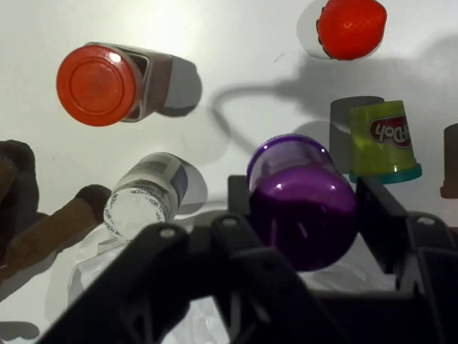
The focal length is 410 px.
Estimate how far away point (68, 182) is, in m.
0.348
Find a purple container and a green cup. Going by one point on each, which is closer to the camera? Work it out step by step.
Purple container: pixel (303, 197), depth ≈ 15.5 cm
Green cup: pixel (382, 149), depth ≈ 28.2 cm
Compare the depths: 15.5 < 28.2
Closer to the camera: purple container
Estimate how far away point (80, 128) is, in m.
0.338
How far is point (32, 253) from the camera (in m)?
0.295
